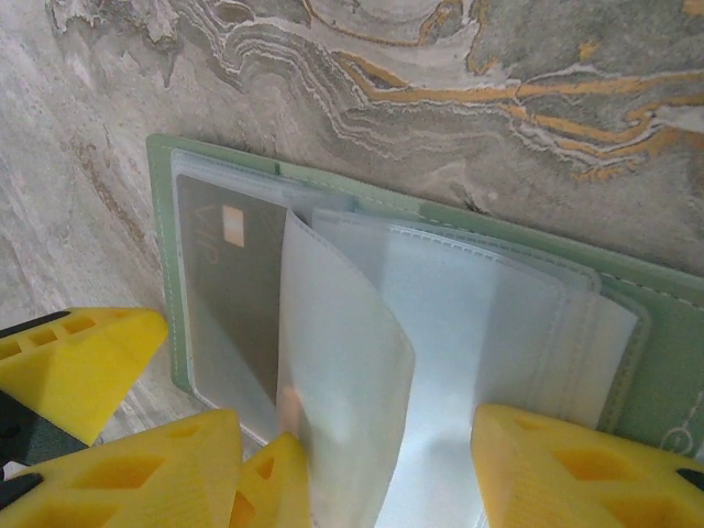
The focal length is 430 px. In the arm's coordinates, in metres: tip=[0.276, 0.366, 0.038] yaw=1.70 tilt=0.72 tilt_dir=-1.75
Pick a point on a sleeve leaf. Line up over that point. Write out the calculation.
Sleeve leaf: at (340, 374)
Where the gripper would land: (391, 402)
Offset right in the image ≈ -0.014 m
Offset up in the image ≈ 0.004 m
Image right, in the arm's axes = (cos(yaw), sin(yaw)) = (cos(1.70), sin(1.70)) = (-0.129, 0.992)
Image up, in the arm's axes = (-sin(yaw), cos(yaw)) = (-0.992, -0.129)
Move = offset right * image right + offset up * image up = -0.014 * (-0.129, 0.992) + 0.004 * (-0.992, -0.129) = (-0.002, -0.014) m
Goal = tip + move = (0.276, 0.366) + (-0.002, -0.014) = (0.274, 0.352) m
Distance to move = sqrt((-0.002)^2 + (-0.014)^2) = 0.014 m
Lined up already (within 0.02 m)? 0.014 < 0.02, so yes
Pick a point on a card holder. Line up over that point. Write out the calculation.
Card holder: at (671, 352)
Where the gripper would land: (391, 402)
Offset right in the image ≈ 0.051 m
Offset up in the image ≈ 0.025 m
Image right, in the arm's axes = (cos(yaw), sin(yaw)) = (cos(1.70), sin(1.70)) = (-0.129, 0.992)
Image up, in the arm's axes = (-sin(yaw), cos(yaw)) = (-0.992, -0.129)
Move = offset right * image right + offset up * image up = 0.051 * (-0.129, 0.992) + 0.025 * (-0.992, -0.129) = (-0.031, 0.047) m
Goal = tip + move = (0.276, 0.366) + (-0.031, 0.047) = (0.245, 0.413) m
Distance to move = sqrt((-0.031)^2 + 0.047^2) = 0.056 m
Lined up already (within 0.02 m)? 0.056 >= 0.02, so no
